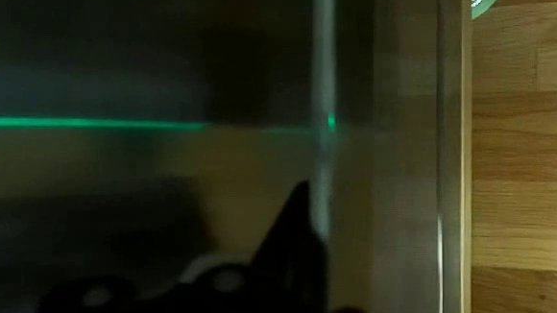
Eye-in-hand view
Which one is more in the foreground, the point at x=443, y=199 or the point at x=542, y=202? The point at x=443, y=199.
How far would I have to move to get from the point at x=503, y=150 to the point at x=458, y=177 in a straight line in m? 0.311 metres.
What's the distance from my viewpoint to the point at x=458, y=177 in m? 0.622 metres.
